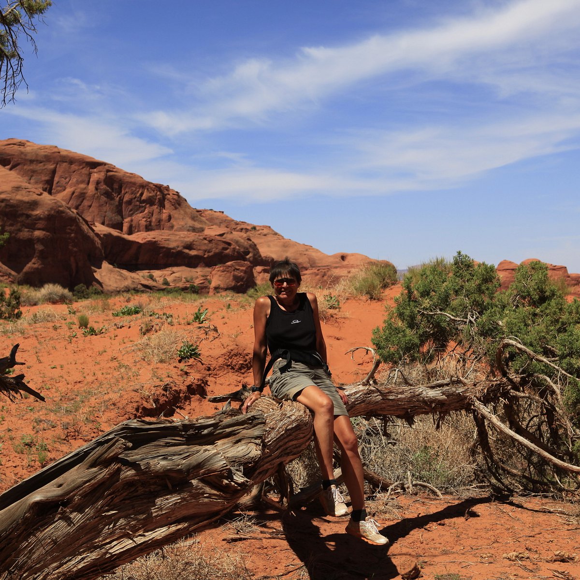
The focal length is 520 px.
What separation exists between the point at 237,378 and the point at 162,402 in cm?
180

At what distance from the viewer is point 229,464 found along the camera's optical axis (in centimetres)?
270

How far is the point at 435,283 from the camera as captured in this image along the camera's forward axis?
29.1 feet

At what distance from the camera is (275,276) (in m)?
3.77

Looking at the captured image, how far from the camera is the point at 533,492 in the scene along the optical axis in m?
5.50

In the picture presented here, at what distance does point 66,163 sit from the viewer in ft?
142

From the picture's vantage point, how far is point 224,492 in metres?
2.74

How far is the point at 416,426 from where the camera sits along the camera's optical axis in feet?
21.1

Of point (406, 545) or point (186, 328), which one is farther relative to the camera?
point (186, 328)

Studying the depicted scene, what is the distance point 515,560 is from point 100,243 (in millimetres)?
33977

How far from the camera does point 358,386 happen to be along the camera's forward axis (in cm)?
450

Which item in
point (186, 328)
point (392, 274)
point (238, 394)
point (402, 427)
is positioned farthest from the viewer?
point (392, 274)

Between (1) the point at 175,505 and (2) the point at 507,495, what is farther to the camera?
(2) the point at 507,495

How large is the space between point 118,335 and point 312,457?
702 centimetres

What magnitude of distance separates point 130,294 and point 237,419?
20.7 meters

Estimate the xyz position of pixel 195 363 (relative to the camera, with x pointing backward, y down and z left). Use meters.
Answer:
(-10.23, 1.45, 1.86)

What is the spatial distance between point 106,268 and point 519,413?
31.2 metres

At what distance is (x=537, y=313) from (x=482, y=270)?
1.87 m

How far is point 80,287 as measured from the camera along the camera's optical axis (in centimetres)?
2875

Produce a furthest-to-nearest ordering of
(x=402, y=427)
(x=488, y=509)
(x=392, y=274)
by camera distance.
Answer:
(x=392, y=274) > (x=402, y=427) > (x=488, y=509)

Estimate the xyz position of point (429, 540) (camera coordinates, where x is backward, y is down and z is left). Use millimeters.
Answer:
(-4324, 2098, -1171)

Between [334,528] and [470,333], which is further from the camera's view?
[470,333]

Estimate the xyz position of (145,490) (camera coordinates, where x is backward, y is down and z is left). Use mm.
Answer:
(-2525, 979, 708)
